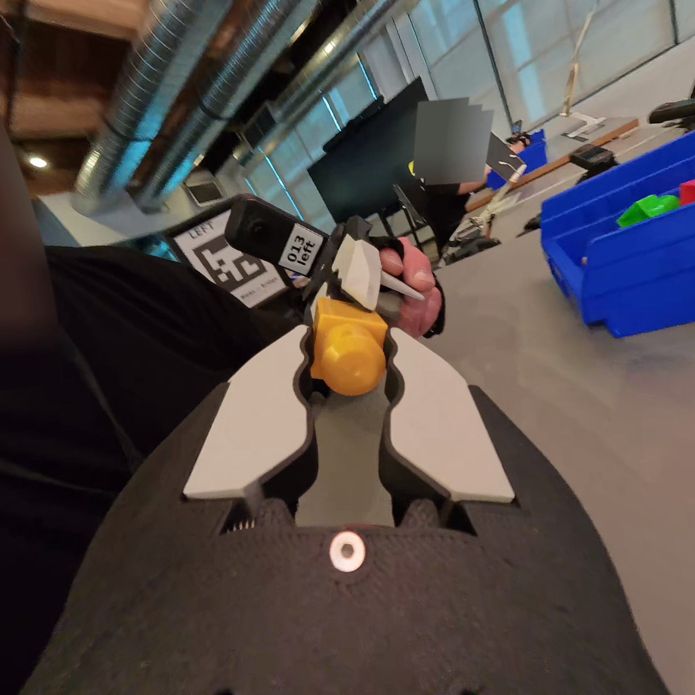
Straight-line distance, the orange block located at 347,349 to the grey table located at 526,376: 245 mm.
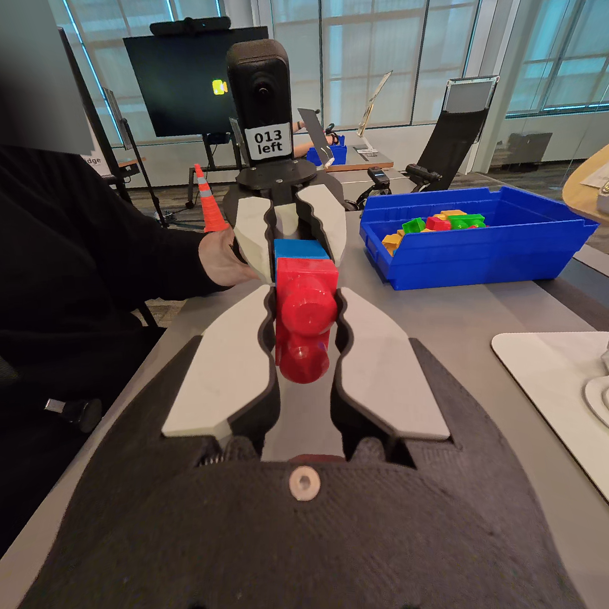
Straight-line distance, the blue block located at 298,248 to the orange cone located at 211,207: 2858 mm.
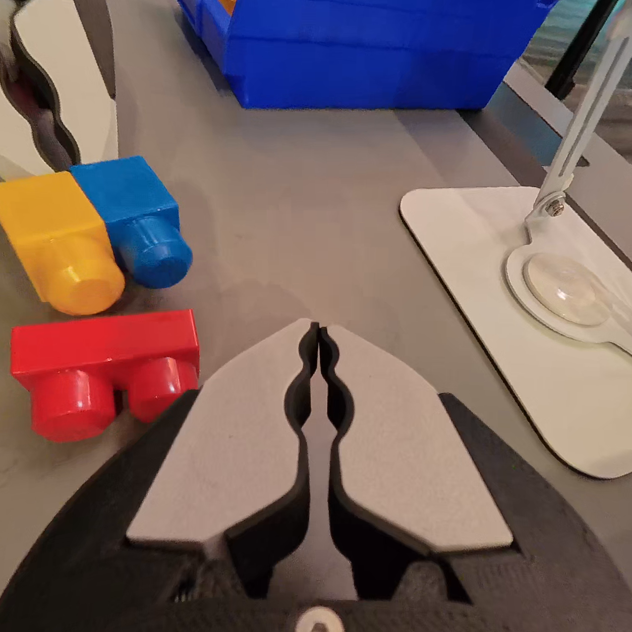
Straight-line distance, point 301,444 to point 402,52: 371 mm.
